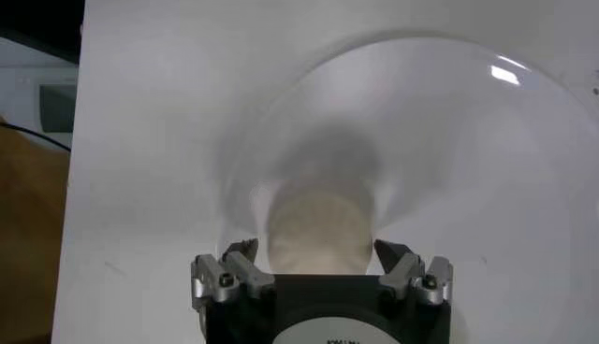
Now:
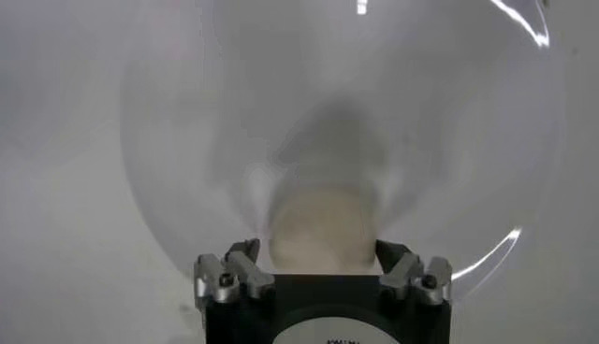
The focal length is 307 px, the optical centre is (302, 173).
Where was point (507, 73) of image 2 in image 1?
[576, 194]
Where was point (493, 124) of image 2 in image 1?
[568, 242]
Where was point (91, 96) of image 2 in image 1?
[183, 223]
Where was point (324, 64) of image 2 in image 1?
[400, 190]
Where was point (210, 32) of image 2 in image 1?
[296, 166]
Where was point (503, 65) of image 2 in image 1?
[570, 187]
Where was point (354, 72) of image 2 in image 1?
[428, 196]
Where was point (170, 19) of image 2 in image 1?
[264, 158]
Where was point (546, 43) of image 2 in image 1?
out of view
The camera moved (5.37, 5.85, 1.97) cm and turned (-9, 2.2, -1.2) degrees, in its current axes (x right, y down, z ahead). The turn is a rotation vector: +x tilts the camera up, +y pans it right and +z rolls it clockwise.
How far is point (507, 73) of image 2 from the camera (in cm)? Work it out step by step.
Same point in image 1: (576, 194)
Lens distortion: small
With the camera's turn undone = (576, 194) rotated by (9, -2.2, 1.2) degrees = (556, 151)
Shift in y = 151 − 73 = 78 px
Pixels from centre = 151 − 173 = -22 px
Depth = (focal length × move down − pixels from centre × move ahead) ÷ shift = (307 × 5.85 − (-22) × 1.97) ÷ 78 = (1795.95 − (-43.34)) ÷ 78 = 1839.29 ÷ 78 = 23.6 cm
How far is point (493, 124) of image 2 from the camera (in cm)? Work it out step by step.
Same point in image 1: (568, 242)
Lens distortion: small
With the camera's turn undone = (568, 242) rotated by (9, -2.2, 1.2) degrees = (541, 196)
Shift in y = 196 − 124 = 72 px
Pixels from centre = 196 − 173 = 23 px
Depth = (focal length × move down − pixels from centre × move ahead) ÷ shift = (307 × 5.85 − 23 × 1.97) ÷ 72 = (1795.95 − 45.31) ÷ 72 = 1750.64 ÷ 72 = 24.3 cm
